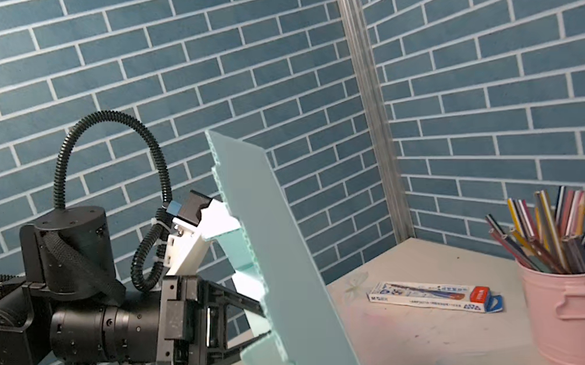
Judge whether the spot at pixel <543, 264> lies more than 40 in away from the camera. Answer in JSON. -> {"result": false}
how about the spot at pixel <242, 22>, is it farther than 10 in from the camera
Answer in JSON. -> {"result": true}
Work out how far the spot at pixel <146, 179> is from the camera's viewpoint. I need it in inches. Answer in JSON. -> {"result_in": 28.0}
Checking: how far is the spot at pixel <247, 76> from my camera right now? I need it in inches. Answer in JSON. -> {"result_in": 31.8}
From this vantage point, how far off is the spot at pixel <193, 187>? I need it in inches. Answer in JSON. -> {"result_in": 30.0}
